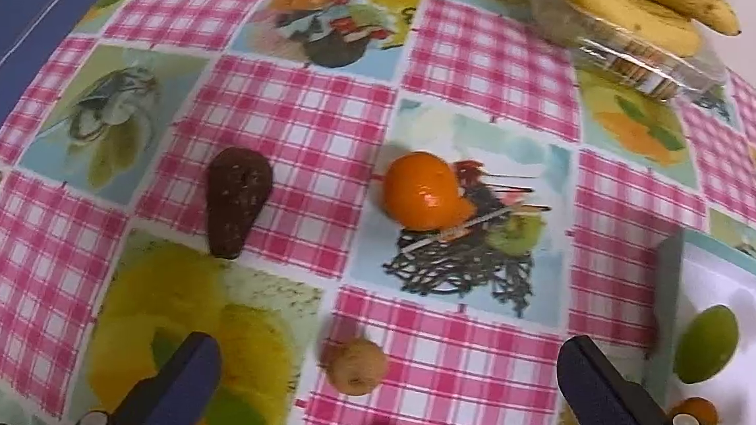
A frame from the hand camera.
Pushing the dark fruit @ x=238, y=201 away from the small brown fruit @ x=357, y=367: right or left, camera view?

left

Which side of the frame should the arm head for if it wants to touch the dark fruit @ x=238, y=201: right or left?

left

